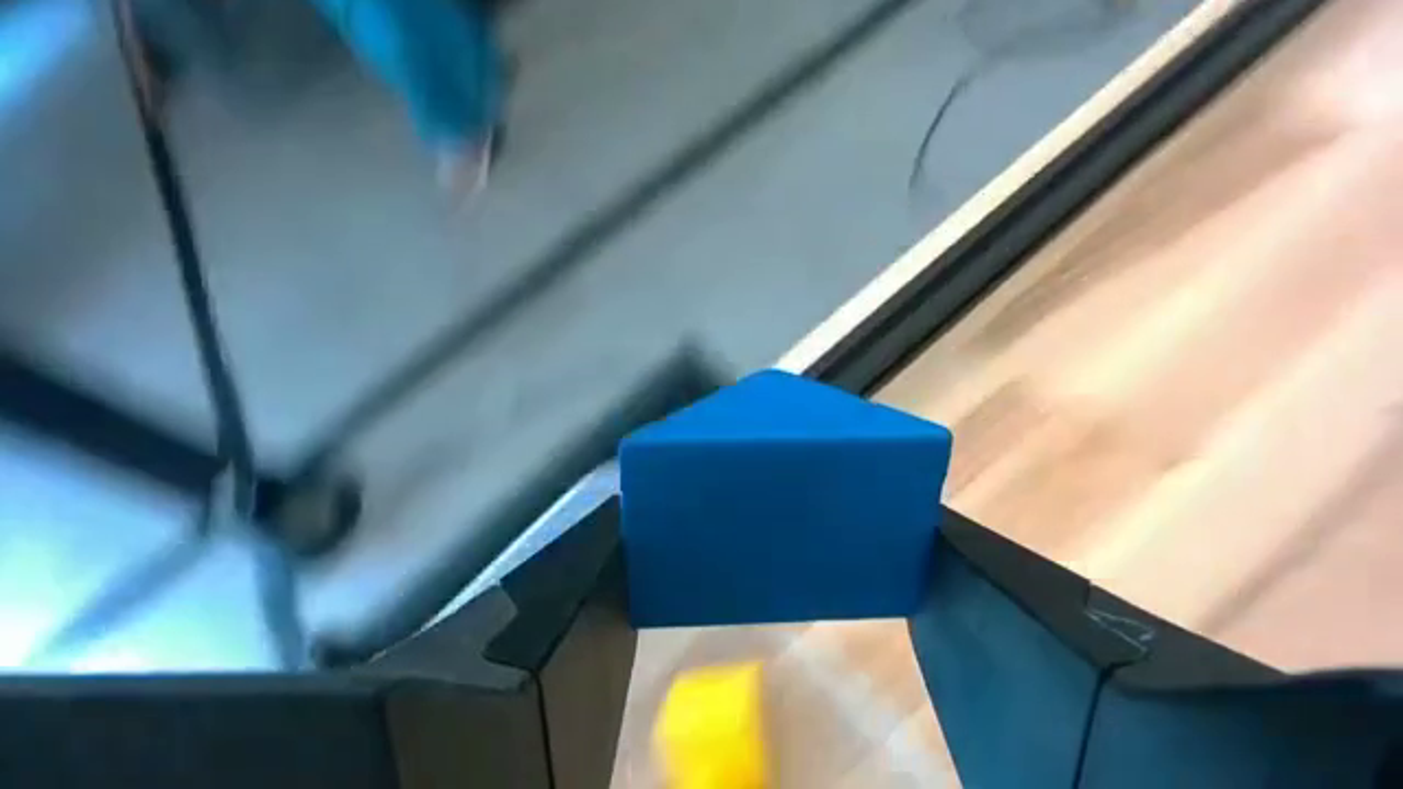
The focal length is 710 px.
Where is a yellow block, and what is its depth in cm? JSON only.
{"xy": [709, 733], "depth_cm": 23.4}
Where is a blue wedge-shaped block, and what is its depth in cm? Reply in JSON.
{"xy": [785, 478], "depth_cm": 8.7}
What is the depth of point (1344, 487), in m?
0.227
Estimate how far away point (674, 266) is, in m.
1.533
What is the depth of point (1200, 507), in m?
0.237
